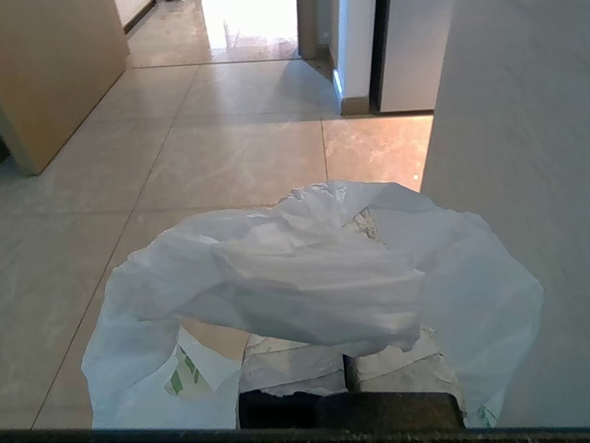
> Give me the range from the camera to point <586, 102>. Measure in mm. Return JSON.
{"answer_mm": 174}
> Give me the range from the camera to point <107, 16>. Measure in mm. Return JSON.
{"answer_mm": 1984}
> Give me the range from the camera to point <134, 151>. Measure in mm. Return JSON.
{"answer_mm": 1518}
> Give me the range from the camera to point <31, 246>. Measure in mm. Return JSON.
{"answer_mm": 1144}
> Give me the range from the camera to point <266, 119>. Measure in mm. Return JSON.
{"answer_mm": 1656}
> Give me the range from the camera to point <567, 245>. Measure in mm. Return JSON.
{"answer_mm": 192}
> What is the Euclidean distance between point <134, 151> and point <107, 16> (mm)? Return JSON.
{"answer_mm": 937}
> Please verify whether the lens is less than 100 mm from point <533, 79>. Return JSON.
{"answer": false}
